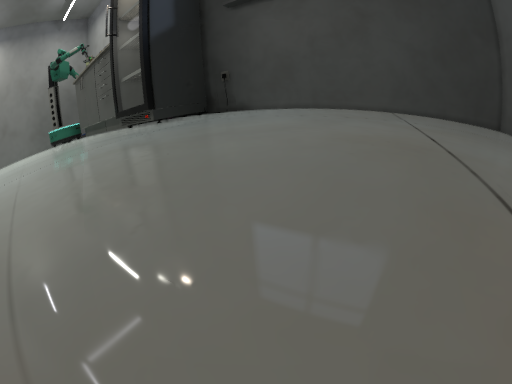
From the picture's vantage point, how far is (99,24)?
7.761 feet

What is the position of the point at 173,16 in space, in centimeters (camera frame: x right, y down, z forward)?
(-66.5, -141.4, 128.9)

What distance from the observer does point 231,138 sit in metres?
0.334

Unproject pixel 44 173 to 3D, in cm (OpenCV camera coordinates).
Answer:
(-43.7, -3.8, 30.4)

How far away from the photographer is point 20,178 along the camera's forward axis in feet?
1.063

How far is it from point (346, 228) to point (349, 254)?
17mm

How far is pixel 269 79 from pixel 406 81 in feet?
3.212

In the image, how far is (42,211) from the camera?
0.412ft

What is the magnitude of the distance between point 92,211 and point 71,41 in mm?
5065

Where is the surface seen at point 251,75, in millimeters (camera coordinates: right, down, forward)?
(-35, -915, 1564)

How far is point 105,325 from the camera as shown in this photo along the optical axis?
1.80 inches

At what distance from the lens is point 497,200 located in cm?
8.5

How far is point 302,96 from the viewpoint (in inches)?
56.64

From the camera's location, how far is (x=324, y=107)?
4.565 ft

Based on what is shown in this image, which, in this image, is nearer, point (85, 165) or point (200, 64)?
point (85, 165)

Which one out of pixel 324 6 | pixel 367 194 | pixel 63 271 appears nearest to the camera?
pixel 63 271

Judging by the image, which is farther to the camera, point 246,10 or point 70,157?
point 246,10

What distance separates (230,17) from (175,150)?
180.2 cm

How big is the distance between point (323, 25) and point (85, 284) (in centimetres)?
167.1

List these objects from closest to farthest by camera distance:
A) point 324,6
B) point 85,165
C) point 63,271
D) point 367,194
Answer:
point 63,271, point 367,194, point 85,165, point 324,6

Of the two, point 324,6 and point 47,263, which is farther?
point 324,6

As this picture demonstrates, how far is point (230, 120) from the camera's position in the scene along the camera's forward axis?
2.411 ft
